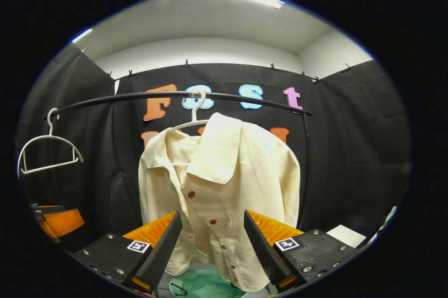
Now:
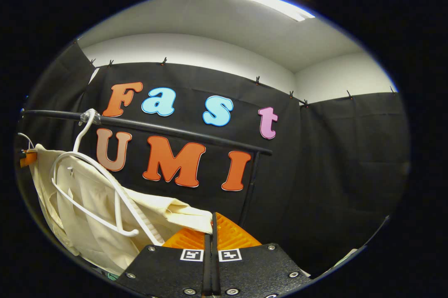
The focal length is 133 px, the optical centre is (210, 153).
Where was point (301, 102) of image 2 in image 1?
[313, 79]
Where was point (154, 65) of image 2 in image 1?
[179, 68]
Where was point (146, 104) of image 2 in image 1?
[186, 102]
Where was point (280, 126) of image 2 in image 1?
[304, 101]
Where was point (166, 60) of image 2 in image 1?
[187, 62]
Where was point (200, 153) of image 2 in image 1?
hidden
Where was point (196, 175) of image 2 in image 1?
hidden
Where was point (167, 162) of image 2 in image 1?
hidden
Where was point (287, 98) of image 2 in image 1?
[301, 77]
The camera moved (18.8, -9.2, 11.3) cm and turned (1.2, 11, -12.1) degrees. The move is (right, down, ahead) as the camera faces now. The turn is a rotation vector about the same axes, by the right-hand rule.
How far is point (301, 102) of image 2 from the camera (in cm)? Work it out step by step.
In image 1: (313, 79)
Lens distortion: too large to triangulate
Depth ≈ 106.4 cm
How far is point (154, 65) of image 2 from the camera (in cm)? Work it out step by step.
In image 1: (179, 68)
Lens distortion: too large to triangulate
Depth ≈ 81.0 cm
